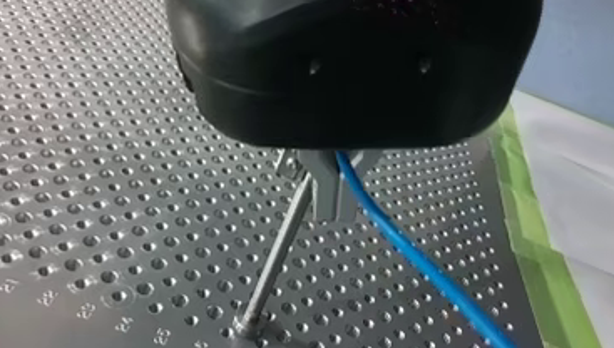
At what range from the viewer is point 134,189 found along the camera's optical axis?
0.333 metres

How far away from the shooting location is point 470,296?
355 mm

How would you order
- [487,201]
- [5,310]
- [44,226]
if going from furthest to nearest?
[487,201]
[44,226]
[5,310]

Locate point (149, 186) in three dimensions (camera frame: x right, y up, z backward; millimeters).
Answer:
(-106, -8, -341)

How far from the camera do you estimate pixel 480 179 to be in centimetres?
50.9

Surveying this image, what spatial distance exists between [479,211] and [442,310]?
0.146m

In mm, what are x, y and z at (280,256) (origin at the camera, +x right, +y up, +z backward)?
(-13, -40, -243)

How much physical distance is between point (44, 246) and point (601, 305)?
402 mm

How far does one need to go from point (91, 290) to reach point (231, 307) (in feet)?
0.248

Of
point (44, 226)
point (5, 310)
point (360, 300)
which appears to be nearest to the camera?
point (5, 310)

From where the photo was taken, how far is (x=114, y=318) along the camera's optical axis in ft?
0.830

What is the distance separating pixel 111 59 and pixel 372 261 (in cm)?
29.6

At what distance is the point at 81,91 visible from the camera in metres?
0.404

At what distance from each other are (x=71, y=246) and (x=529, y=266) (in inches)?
13.36

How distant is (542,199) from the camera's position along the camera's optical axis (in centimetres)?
52.2

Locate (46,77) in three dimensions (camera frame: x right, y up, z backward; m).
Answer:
(-0.207, 0.076, -0.404)

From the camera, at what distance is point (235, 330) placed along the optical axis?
0.890 ft

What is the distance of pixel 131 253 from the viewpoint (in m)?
0.292

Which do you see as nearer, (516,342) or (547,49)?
(516,342)

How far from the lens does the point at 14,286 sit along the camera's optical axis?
0.816 feet

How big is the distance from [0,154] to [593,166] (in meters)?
0.652

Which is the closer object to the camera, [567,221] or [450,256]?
[450,256]

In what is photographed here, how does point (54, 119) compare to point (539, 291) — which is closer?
point (54, 119)
